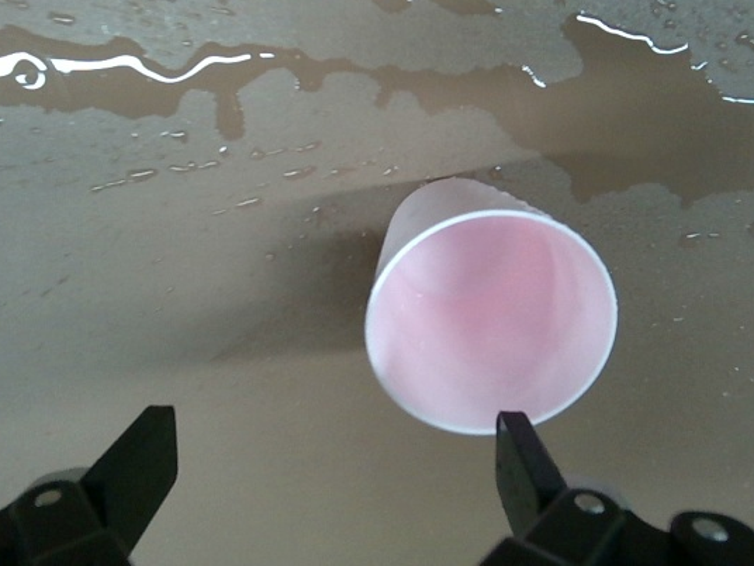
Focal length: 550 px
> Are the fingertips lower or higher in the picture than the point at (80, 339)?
Lower
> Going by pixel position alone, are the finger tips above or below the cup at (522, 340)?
Below
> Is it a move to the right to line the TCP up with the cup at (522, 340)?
Yes
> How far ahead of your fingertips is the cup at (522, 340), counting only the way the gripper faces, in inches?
1.8 inches
